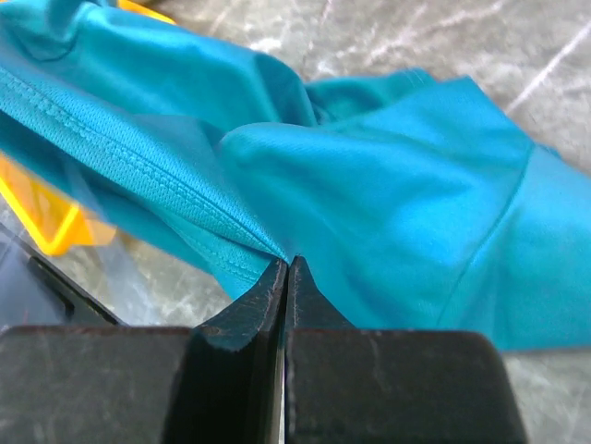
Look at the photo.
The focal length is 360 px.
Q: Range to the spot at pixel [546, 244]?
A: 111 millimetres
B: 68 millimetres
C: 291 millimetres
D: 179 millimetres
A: D: 179 millimetres
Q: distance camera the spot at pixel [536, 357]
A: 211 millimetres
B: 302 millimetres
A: A: 211 millimetres
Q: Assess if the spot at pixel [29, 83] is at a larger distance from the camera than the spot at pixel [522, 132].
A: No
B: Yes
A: A: No
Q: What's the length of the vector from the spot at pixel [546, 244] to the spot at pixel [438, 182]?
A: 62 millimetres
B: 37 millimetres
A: A: 62 millimetres
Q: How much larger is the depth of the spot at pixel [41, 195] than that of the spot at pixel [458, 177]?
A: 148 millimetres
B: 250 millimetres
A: B: 250 millimetres
